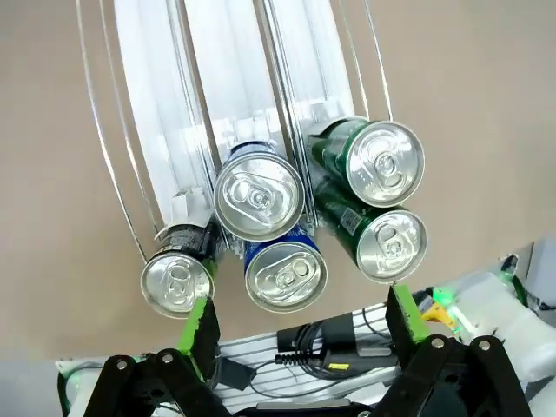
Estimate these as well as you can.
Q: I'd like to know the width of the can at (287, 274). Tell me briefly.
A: Maybe 0.050 meters.
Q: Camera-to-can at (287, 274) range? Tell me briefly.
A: Looks like 0.192 meters.
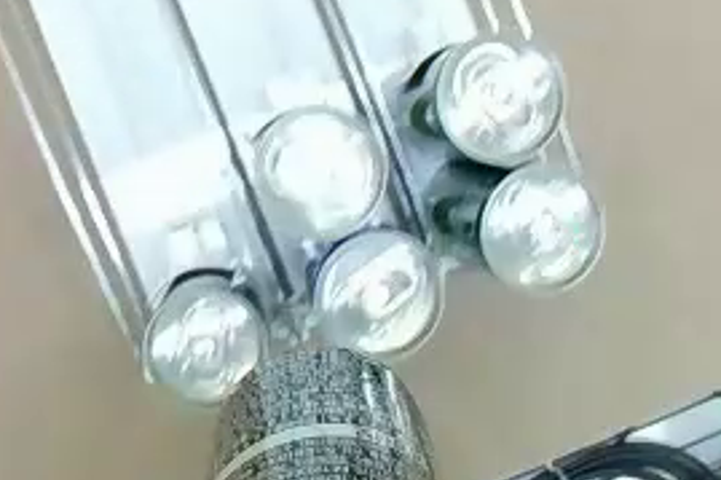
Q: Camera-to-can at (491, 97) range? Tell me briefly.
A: Looks like 0.361 meters.
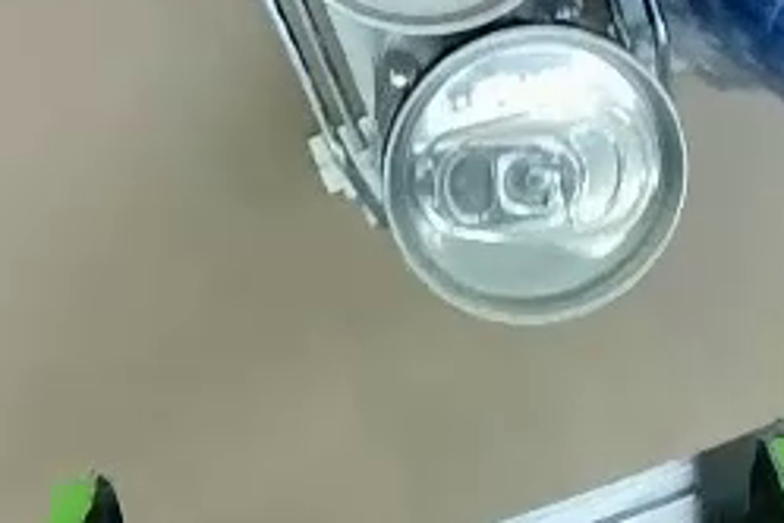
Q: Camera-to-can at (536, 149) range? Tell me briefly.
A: Looks like 0.188 meters.
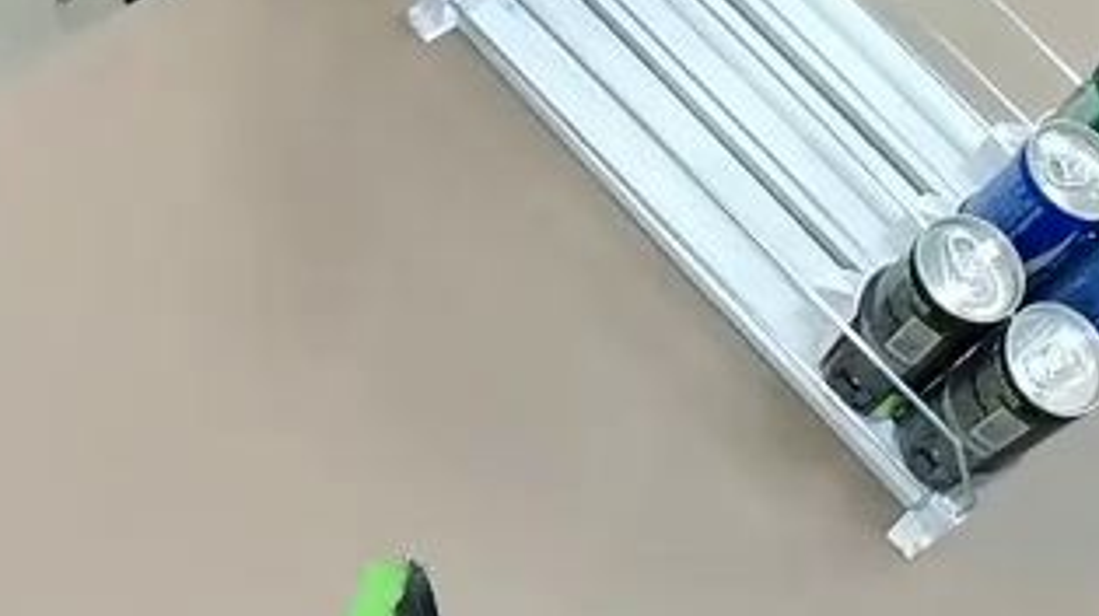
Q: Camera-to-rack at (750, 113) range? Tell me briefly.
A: Looks like 0.692 meters.
